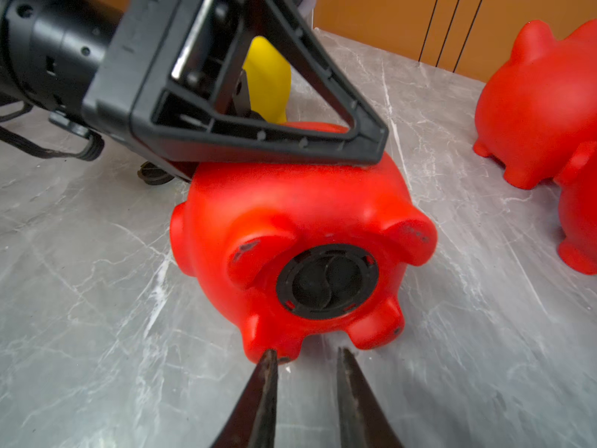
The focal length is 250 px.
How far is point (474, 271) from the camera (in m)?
0.18
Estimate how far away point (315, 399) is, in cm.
13.0
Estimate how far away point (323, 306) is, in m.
0.11
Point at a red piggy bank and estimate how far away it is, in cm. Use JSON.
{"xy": [299, 241], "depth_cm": 8.7}
